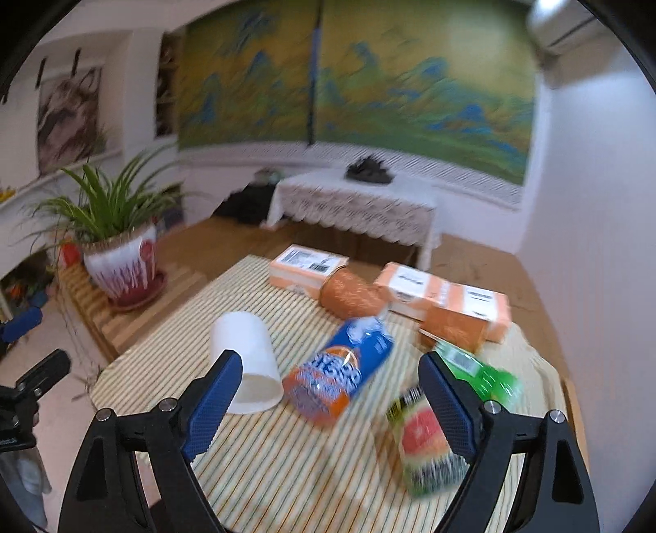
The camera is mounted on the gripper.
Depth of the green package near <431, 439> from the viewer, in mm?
Depth: 153 millimeters.
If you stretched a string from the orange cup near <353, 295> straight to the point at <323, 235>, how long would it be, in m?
I get 1.107 meters.
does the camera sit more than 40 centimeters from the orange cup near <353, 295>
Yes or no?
no
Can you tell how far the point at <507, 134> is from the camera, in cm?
I'd say 105.3 centimeters.
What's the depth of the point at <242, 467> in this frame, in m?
The camera is 0.182 meters from the point at <242, 467>.
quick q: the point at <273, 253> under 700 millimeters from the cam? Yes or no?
no
